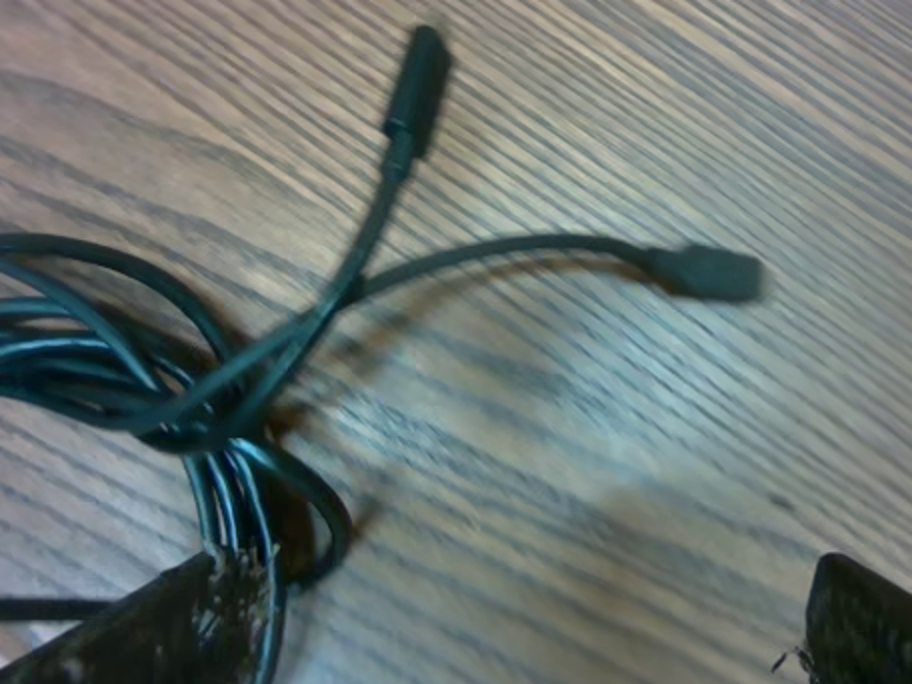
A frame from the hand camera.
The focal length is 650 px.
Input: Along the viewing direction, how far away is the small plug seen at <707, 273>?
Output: 16.9cm
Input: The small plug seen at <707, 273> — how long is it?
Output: 3.1cm
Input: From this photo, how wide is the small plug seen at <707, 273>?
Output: 1.3cm
